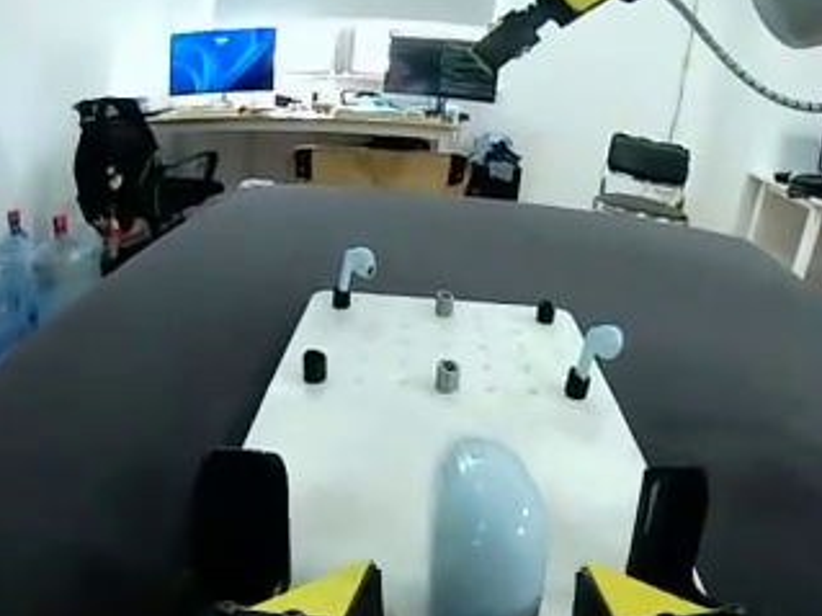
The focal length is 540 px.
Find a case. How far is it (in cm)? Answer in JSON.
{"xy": [483, 555], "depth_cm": 9.5}
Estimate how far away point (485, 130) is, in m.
2.57
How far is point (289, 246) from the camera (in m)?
0.42
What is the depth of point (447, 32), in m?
2.35
